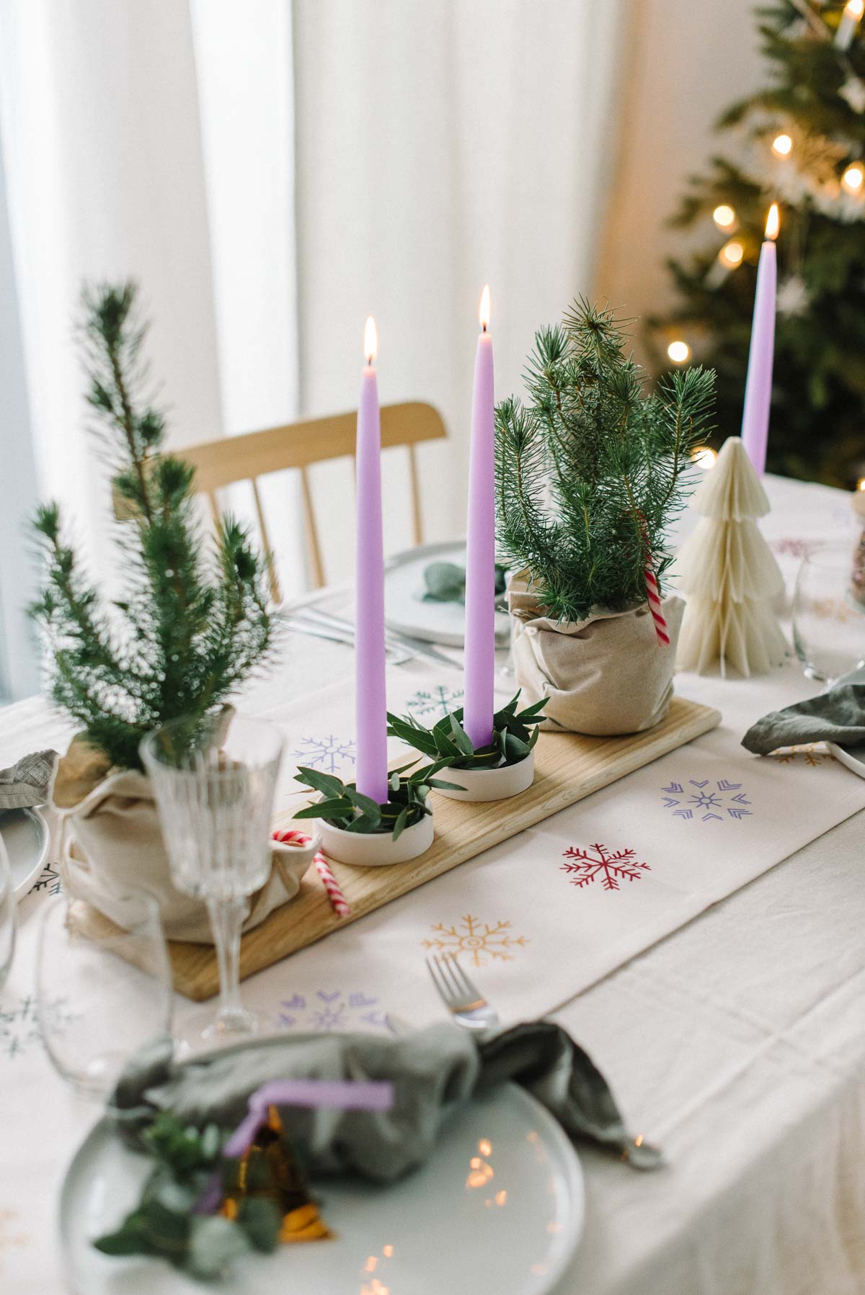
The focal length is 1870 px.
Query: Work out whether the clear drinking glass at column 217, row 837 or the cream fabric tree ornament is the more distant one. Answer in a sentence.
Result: The cream fabric tree ornament is further away.
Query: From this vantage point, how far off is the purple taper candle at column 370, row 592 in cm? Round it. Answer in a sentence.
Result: I'd estimate 109 centimetres.
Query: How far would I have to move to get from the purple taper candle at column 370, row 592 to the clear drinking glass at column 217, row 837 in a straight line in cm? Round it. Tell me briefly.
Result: Around 22 centimetres.
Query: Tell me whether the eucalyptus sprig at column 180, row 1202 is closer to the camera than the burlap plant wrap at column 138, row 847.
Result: yes
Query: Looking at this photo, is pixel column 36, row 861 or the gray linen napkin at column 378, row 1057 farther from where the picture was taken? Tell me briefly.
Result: Pixel column 36, row 861, I'd say.
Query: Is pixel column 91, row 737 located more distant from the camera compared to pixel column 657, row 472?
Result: no
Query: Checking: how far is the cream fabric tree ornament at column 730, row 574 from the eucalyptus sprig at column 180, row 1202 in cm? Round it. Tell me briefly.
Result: Best guess: 74 centimetres.
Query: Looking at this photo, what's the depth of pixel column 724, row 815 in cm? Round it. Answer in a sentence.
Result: That's 124 centimetres.
